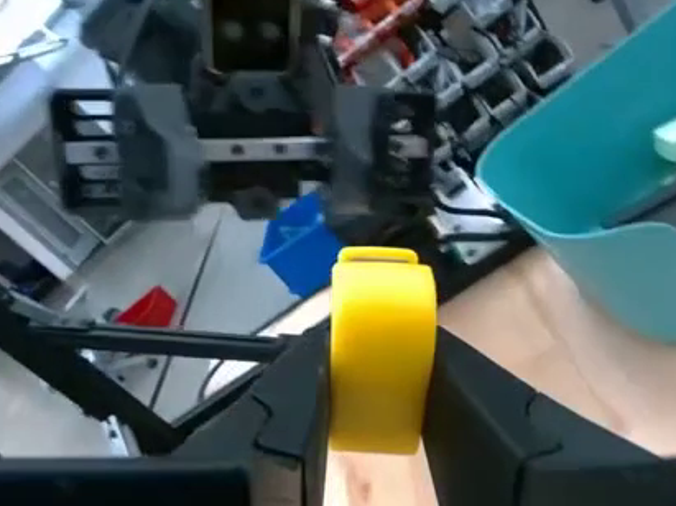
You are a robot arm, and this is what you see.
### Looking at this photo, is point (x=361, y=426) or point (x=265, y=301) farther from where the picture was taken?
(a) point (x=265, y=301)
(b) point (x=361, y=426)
(a)

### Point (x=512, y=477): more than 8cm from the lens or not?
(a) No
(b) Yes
(a)

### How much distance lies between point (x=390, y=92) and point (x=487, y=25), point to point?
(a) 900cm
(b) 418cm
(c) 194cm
(c)

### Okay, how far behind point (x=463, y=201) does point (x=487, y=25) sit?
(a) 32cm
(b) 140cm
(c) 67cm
(b)

